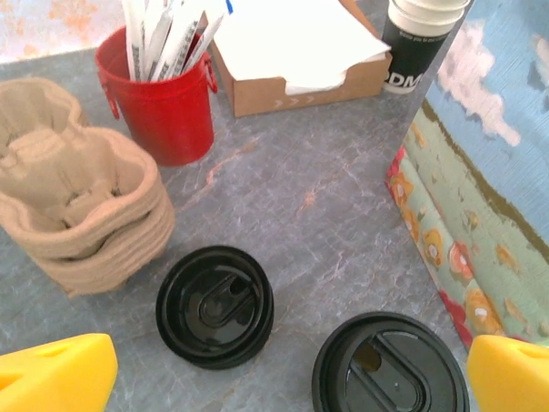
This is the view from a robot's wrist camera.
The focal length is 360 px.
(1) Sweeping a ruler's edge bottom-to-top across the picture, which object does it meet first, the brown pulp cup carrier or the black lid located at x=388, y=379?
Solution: the black lid
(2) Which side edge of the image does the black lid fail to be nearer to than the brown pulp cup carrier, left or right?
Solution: left
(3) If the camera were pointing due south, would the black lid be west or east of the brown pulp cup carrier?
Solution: west
